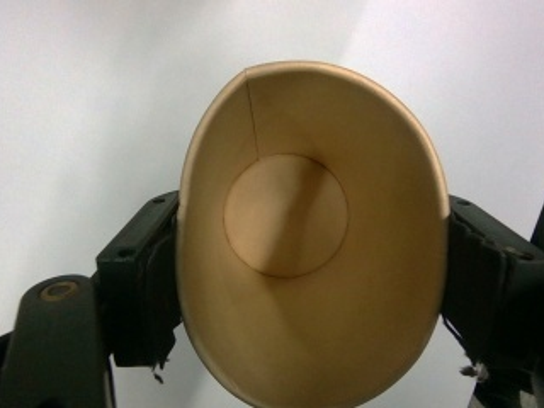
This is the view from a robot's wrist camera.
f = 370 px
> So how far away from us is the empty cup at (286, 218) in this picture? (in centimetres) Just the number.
16.0
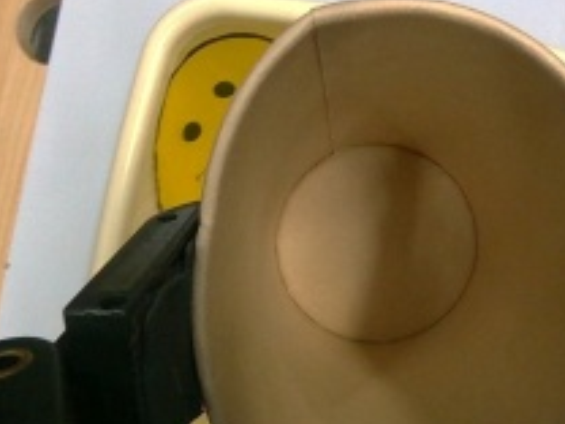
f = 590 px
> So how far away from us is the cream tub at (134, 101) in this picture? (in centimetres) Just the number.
19.9
